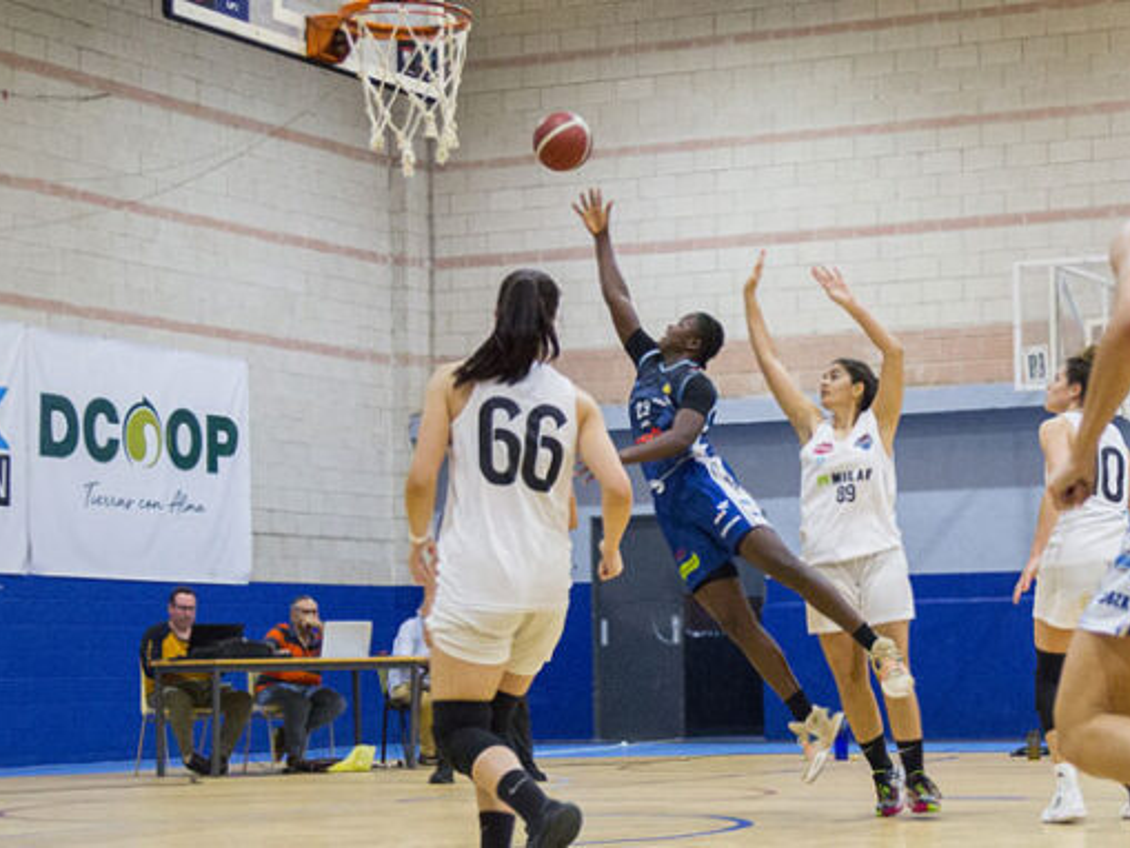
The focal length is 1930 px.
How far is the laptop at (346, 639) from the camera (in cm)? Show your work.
Edge pixels: (322, 639), (372, 639)
True size ~ 37.4 cm
Size in the image = 372 - 322 = 50 px
Distance from the camera = focal length * true size / size in the image = 1930 * 37.4 / 50 = 1443.6 cm
